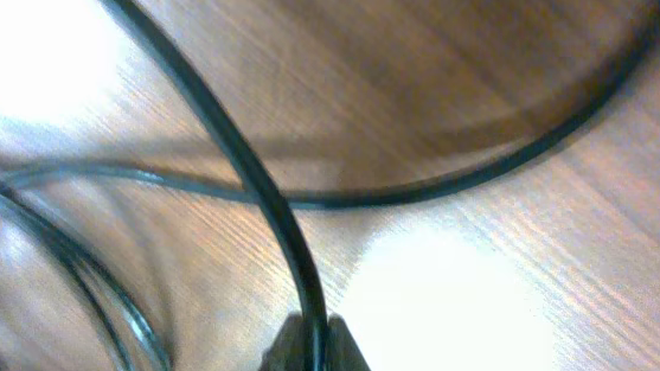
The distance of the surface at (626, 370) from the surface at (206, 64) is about 16 centimetres.
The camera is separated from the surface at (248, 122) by 12 centimetres.
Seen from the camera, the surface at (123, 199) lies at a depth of 14 centimetres.
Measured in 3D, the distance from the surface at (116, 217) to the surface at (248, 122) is 7 centimetres.
